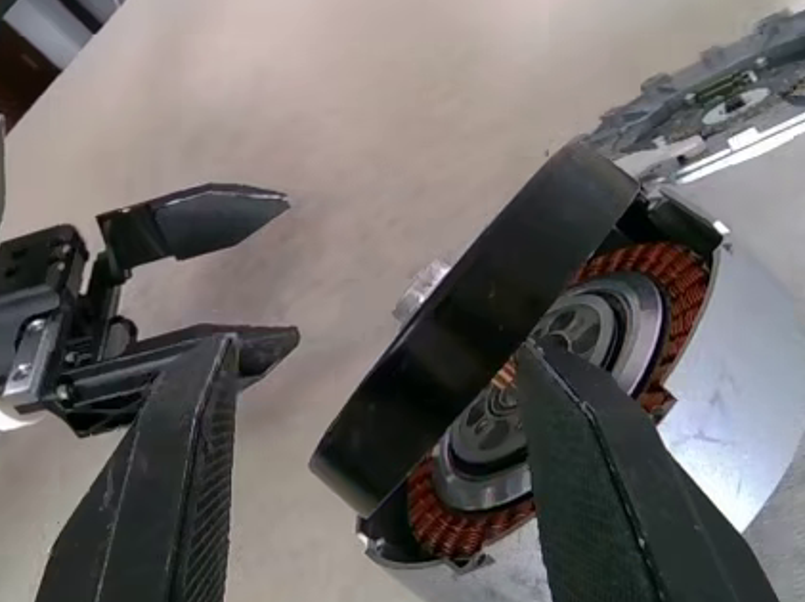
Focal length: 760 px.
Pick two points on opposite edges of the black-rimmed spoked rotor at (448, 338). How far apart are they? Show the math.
True size: about 6.7 cm
Edges: (329, 485), (599, 155)
Size in the image = sqrt((599 - 329)^2 + (485 - 155)^2) = 426 px
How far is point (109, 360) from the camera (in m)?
0.231
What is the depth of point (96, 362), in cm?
23.6
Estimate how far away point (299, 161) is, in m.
0.373
